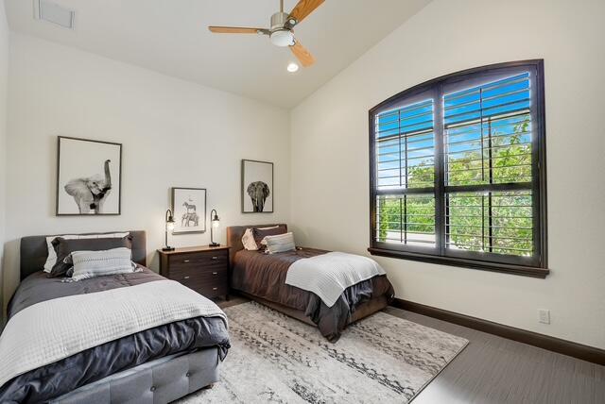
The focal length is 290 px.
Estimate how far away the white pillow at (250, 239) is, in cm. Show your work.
Opposite edges: (247, 228), (254, 250)
True span ≈ 36.1 cm
Span in pixels = √((254 − 247)² + (250 − 228)²) = 23 px
Depth = focal length × true span / span in pixels = 290 × 36.1 / 23 = 455.2 cm
